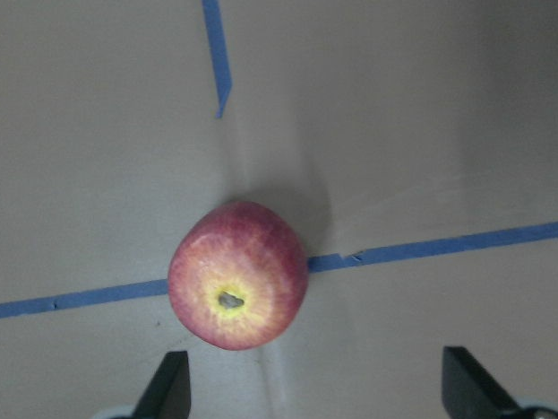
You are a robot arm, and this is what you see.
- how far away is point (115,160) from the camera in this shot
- 0.262 meters
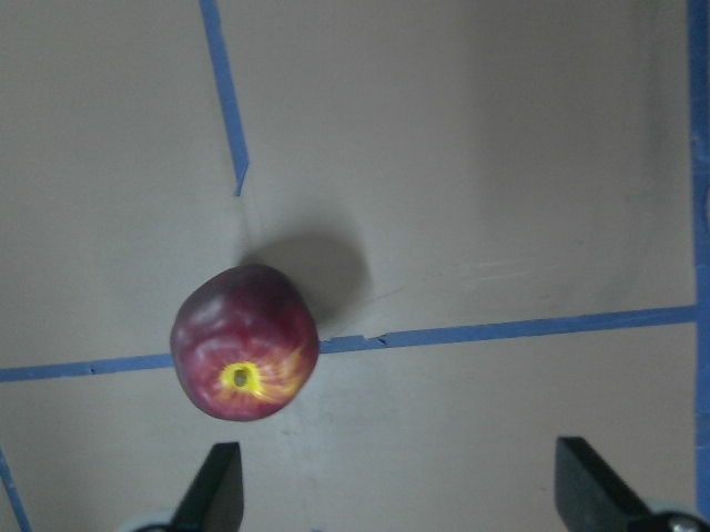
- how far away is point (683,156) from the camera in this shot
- 0.260 meters
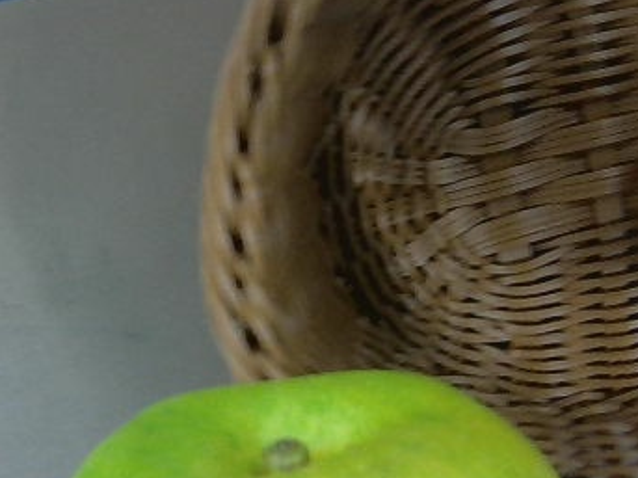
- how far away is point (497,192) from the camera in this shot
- 0.288 meters
